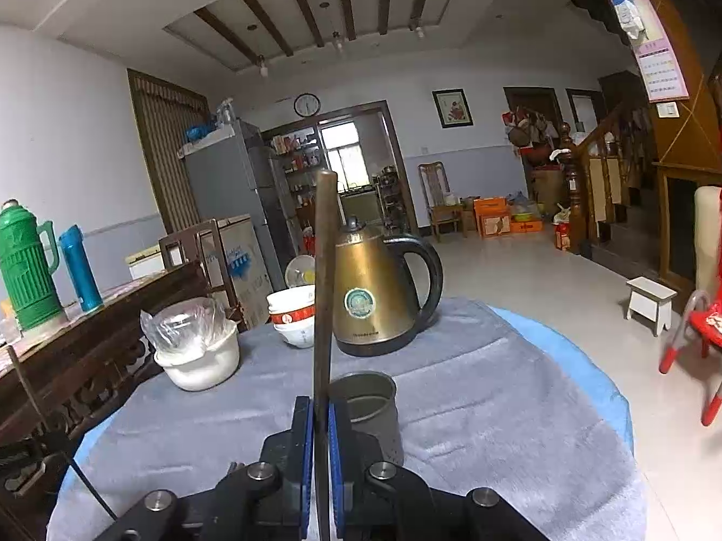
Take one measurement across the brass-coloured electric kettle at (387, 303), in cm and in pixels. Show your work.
Physical span ≈ 20.1 cm
Edges: (385, 353), (390, 236)
Apparent span = √((390 - 385)² + (353 - 236)²) = 117 px
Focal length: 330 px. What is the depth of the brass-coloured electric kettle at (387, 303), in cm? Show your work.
Depth = focal length × physical span / apparent span = 330 × 20.1 / 117 = 56.7 cm
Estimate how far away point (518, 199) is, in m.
3.827
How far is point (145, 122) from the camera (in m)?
2.270
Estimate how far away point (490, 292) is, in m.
2.166
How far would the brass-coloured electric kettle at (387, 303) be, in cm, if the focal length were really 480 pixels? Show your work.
Depth = focal length × physical span / apparent span = 480 × 20.1 / 117 = 82.5 cm
